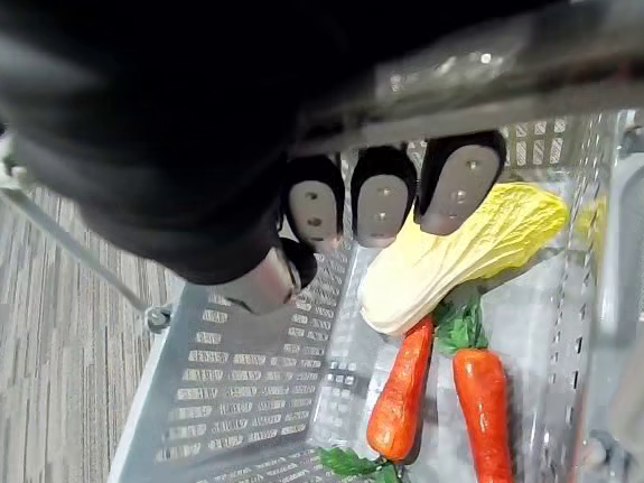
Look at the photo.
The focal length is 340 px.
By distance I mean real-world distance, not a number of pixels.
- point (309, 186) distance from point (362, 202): 2 centimeters
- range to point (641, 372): 7 centimeters
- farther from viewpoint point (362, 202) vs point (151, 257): point (362, 202)
